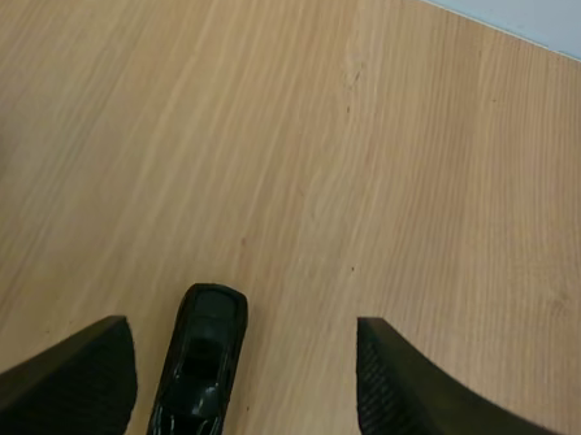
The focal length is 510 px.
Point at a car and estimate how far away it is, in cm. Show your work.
Location: (211, 325)
Edge pixels: (164, 366), (233, 384)
Apparent size = sqrt((233 - 164)**2 + (384 - 366)**2) = 71 px
True size ~ 2.7 cm
Depth = focal length * true size / apparent size = 510 * 2.7 / 71 = 19.4 cm
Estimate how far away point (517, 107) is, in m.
0.30
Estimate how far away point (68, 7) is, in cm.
25.3
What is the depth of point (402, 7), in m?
0.30
